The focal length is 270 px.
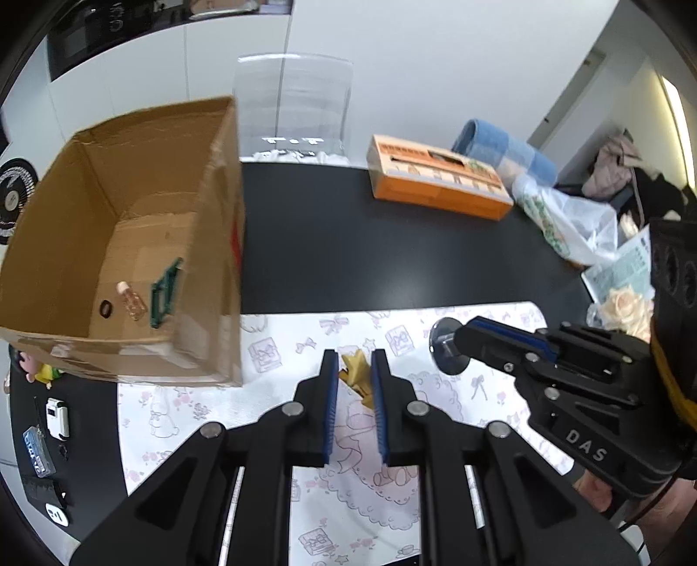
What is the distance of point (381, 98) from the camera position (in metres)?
1.017

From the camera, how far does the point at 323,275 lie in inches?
16.12

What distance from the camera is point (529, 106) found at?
101.4 cm

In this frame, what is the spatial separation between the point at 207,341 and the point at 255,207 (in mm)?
326

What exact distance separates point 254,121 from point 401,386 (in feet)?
4.304

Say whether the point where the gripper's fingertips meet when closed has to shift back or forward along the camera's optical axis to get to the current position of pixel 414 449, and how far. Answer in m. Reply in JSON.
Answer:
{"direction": "back", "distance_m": 0.064}

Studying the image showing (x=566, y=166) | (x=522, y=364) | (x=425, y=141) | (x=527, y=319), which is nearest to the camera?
(x=522, y=364)

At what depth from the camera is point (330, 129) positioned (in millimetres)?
955

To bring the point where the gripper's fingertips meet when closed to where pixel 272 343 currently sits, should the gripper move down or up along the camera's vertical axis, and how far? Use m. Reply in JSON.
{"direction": "down", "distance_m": 0.039}

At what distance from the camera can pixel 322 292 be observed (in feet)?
1.300

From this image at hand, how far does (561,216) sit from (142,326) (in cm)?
88.2

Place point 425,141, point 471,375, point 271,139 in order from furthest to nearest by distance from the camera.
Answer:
point 425,141 → point 271,139 → point 471,375

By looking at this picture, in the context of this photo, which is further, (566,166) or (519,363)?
(566,166)

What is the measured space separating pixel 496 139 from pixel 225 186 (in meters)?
0.804

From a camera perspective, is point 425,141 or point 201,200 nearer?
point 201,200

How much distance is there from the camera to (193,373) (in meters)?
0.193

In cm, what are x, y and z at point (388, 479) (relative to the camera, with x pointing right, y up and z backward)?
(4.7, -25.8, -29.5)

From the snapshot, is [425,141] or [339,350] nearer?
[339,350]

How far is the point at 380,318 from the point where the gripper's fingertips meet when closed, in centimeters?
27.2

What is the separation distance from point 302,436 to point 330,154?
107.9cm

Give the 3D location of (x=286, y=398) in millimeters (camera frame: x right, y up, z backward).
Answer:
(-86, -141, -318)

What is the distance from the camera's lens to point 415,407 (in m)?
0.079

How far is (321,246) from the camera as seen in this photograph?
17.03 inches

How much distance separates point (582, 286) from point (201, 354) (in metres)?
0.930

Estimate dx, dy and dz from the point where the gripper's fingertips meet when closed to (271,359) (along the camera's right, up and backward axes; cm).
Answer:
(-10.9, -5.9, -20.4)

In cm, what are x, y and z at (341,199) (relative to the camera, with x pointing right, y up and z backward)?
(-2.3, 17.1, -49.2)

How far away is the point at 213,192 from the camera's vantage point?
0.612ft
